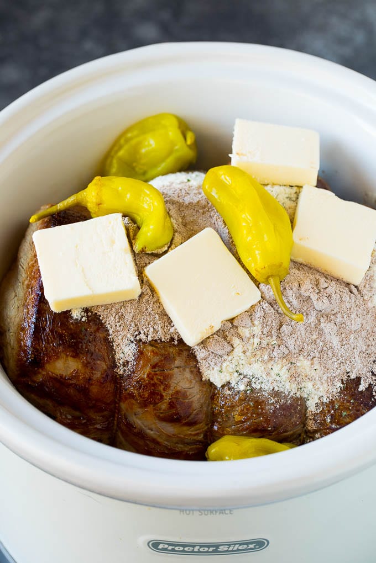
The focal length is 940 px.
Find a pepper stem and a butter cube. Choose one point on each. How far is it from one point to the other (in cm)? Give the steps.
Pepper stem: pixel (58, 207), depth ≈ 40.6 cm
Butter cube: pixel (201, 285), depth ≈ 38.2 cm
Gap across the image ≈ 7.0 cm
Depth gap = 40.6 - 38.2 = 2.4 cm
Total distance = √(gap across the image² + depth gap²) = √(7.0² + 2.4²) = 7.4 cm
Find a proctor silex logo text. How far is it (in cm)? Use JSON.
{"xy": [207, 546], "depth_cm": 34.9}
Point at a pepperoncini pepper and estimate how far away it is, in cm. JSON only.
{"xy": [253, 226], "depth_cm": 38.9}
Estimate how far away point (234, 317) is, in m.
0.385
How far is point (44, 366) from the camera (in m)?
0.382
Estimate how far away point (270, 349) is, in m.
0.383
